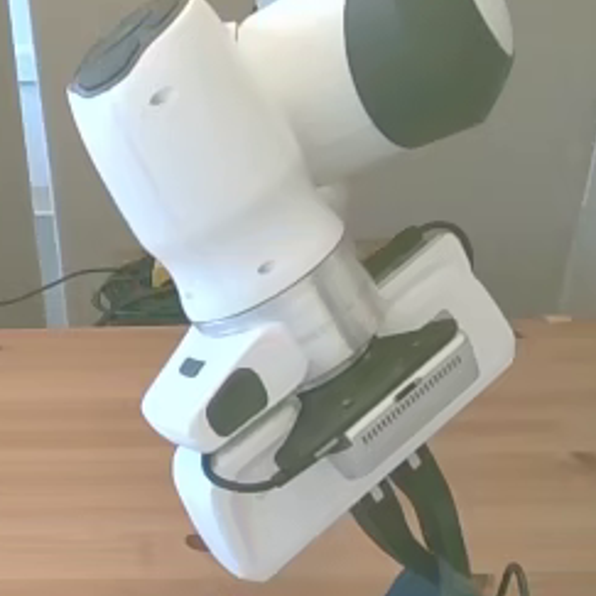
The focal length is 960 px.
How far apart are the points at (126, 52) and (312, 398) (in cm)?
18.2
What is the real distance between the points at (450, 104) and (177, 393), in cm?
18.2
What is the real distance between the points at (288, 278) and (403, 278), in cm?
9.2
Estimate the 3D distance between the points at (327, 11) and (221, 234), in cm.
11.9
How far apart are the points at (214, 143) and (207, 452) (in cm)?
13.8
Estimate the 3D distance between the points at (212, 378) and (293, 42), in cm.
16.4
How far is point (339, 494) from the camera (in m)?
0.488
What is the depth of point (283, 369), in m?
0.443
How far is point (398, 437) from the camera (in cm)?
49.6
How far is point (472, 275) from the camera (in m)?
0.498
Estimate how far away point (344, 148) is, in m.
0.469
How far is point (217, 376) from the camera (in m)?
0.443
